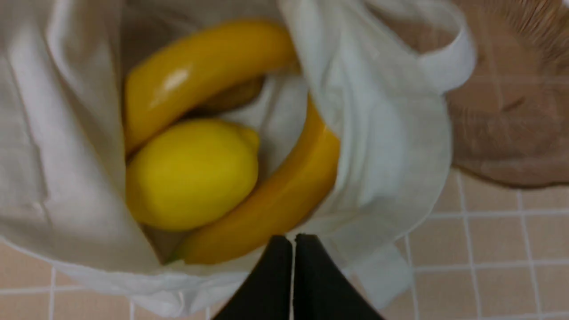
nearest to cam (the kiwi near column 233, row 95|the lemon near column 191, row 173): The lemon
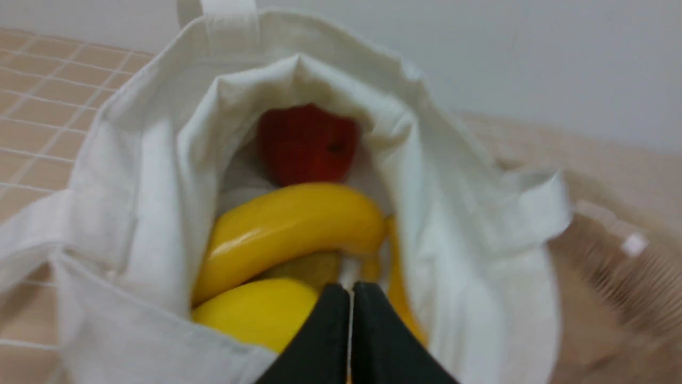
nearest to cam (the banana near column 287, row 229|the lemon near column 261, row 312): The lemon
